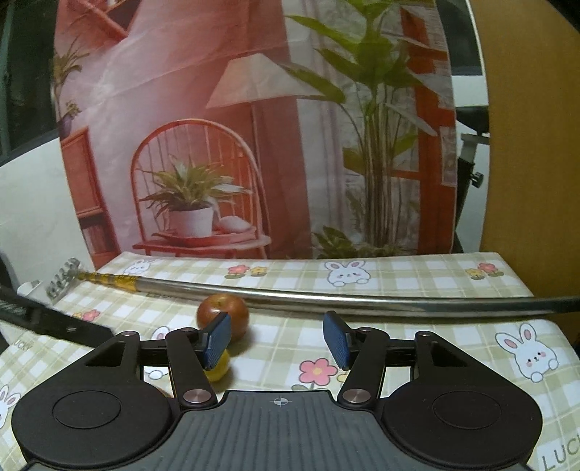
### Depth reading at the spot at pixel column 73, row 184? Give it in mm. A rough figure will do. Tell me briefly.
754 mm from the camera.

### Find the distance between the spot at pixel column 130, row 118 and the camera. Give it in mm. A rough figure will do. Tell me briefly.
Maybe 630 mm.

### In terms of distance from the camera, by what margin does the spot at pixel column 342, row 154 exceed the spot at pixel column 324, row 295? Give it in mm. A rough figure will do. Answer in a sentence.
The spot at pixel column 342, row 154 sits 245 mm further back.

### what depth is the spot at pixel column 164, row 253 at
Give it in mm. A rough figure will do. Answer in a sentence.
The spot at pixel column 164, row 253 sits about 814 mm away.

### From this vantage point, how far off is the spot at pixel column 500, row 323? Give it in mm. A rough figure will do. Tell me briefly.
Around 264 mm.

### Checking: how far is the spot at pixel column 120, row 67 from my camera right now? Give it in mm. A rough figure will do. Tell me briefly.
Around 559 mm.

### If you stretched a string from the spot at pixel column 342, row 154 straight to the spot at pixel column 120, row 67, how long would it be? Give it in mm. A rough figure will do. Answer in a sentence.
They're about 697 mm apart.

